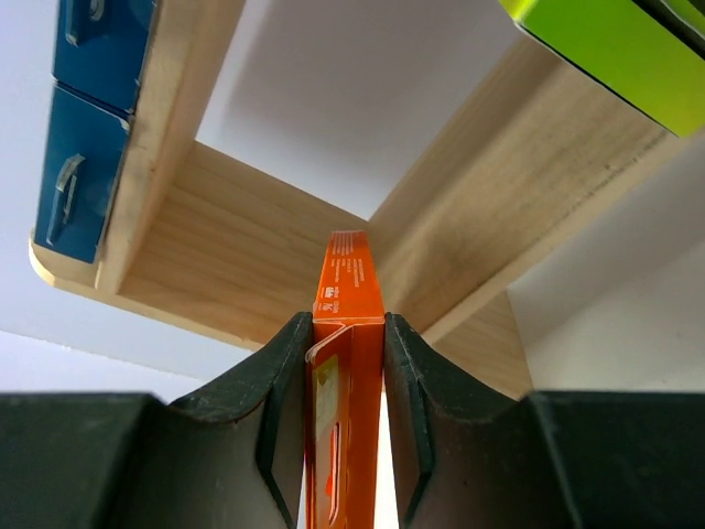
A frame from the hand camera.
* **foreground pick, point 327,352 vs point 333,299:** Point 327,352
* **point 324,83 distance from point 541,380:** 38.8 cm
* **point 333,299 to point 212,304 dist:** 20.2 cm
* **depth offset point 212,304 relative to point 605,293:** -10.8 cm
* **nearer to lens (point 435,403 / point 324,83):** Point 435,403
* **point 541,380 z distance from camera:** 46.0 cm
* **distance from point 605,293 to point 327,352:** 41.0 cm
